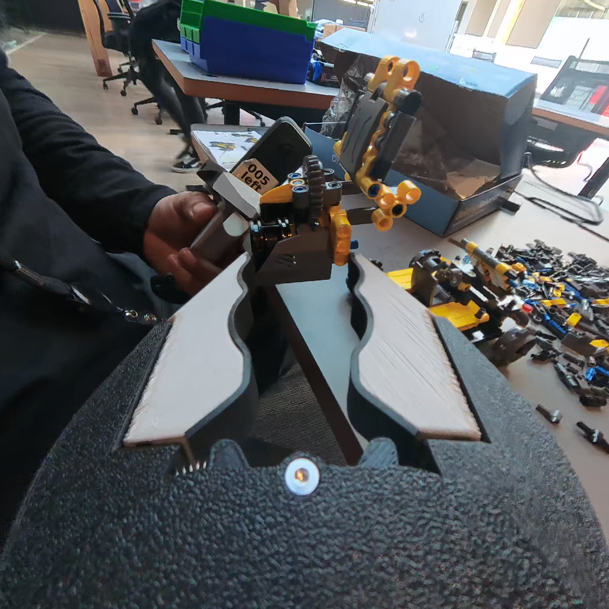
farther of the booklet at column 225, row 145 and the yellow beam at column 341, row 237: the booklet
depth at the open dark blue box at column 487, row 145: 407 mm
farther of the spot at column 558, row 55 and the spot at column 577, row 287: the spot at column 558, row 55
depth to the spot at column 340, row 391: 221 mm
depth to the spot at column 365, row 349: 84 mm
nearer of the spot at column 2, row 78 and the spot at column 348, row 155: the spot at column 348, row 155
depth to the spot at column 378, row 172: 127 mm
the booklet at column 225, row 145–the yellow beam at column 341, row 237 distance: 505 mm
